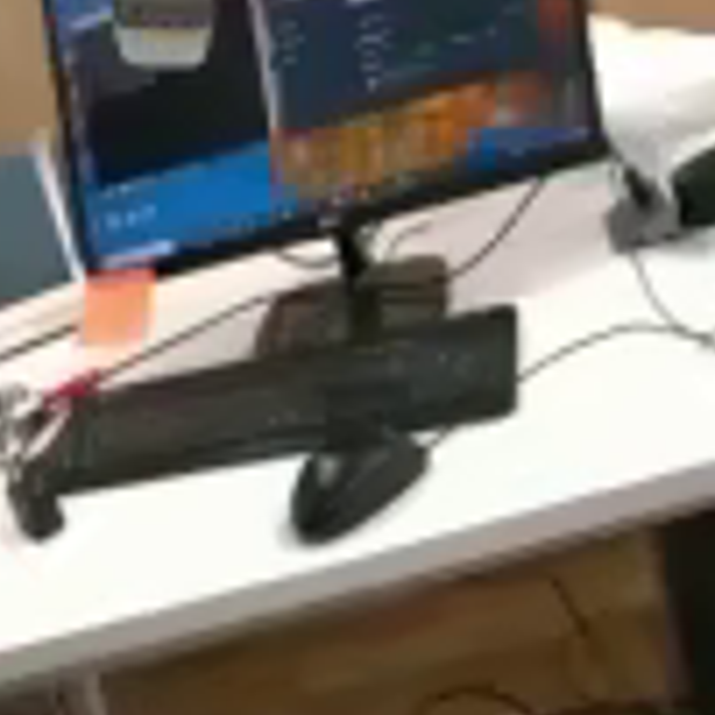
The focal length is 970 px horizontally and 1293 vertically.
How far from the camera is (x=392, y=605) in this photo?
2077 mm

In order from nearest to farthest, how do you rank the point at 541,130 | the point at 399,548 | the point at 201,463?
the point at 399,548
the point at 201,463
the point at 541,130

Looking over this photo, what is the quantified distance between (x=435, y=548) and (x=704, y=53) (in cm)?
56.9

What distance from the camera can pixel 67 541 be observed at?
2.533ft

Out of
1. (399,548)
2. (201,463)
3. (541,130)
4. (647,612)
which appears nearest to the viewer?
(399,548)

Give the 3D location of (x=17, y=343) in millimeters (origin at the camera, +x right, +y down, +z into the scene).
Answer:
(-459, -14, 1281)

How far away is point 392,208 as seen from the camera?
975mm

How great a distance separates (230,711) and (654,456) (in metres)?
1.432

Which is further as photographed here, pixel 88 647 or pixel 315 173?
pixel 315 173

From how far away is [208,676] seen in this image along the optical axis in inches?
80.39

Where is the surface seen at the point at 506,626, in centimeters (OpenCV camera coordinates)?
(27.8, 38.1, 191.4)

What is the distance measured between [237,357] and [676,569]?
0.491 meters

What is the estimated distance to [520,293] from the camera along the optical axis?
3.166 ft

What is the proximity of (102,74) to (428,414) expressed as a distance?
473 millimetres

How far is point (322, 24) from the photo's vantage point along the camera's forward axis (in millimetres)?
958

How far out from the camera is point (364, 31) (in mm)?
953

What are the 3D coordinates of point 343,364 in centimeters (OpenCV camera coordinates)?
(-1.4, 0.4, 88.0)

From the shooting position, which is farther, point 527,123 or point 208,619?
point 527,123

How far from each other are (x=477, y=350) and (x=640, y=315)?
0.144m

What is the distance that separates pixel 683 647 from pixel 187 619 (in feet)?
1.850

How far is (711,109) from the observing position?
1.011m

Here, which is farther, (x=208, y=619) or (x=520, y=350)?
(x=520, y=350)

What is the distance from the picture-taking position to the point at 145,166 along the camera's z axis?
1.008m
